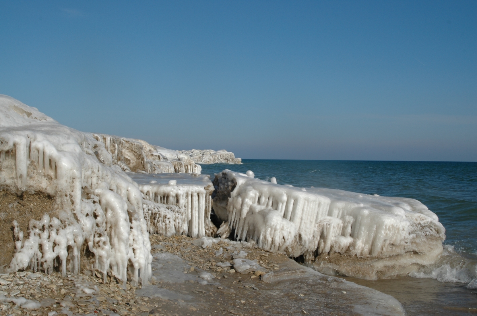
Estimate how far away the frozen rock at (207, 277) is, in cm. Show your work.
Endpoints: (200, 273), (213, 278)
Actual size ≈ 28.0 cm
Size in the image = sqrt((213 - 200)^2 + (278 - 273)^2) = 14 px
Focal length ≈ 350 px
Distance = focal length * actual size / size in the image = 350 * 28.0 / 14 = 700.0 cm
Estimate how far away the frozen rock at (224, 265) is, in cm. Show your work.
Endpoints: (216, 265), (230, 264)
Actual size ≈ 31.0 cm
Size in the image = sqrt((230 - 216)^2 + (265 - 264)^2) = 14 px
Distance = focal length * actual size / size in the image = 350 * 31.0 / 14 = 775.0 cm
